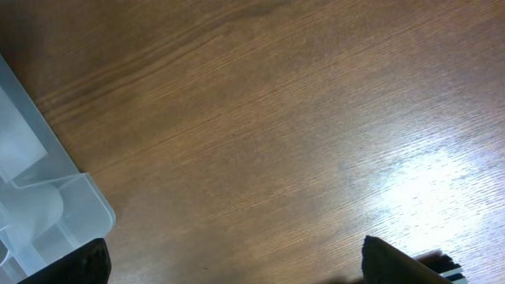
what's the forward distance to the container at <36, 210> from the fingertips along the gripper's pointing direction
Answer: 154 mm
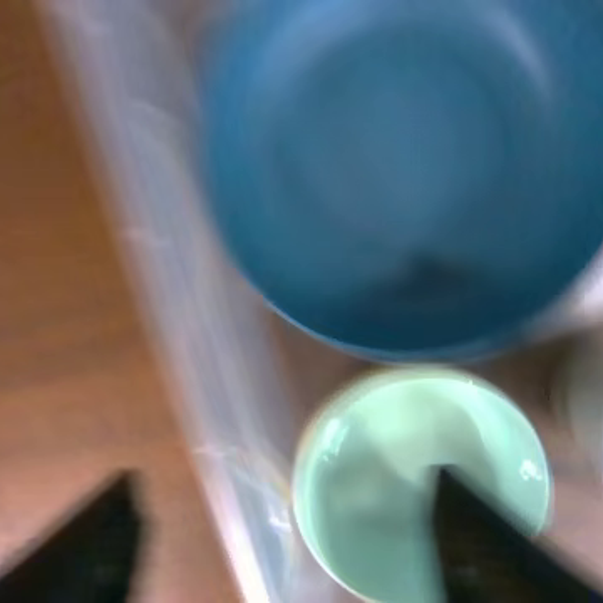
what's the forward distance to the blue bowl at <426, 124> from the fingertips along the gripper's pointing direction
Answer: 241 mm
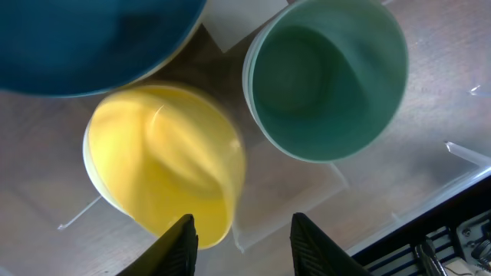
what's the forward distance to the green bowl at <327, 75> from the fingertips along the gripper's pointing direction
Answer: 125 mm
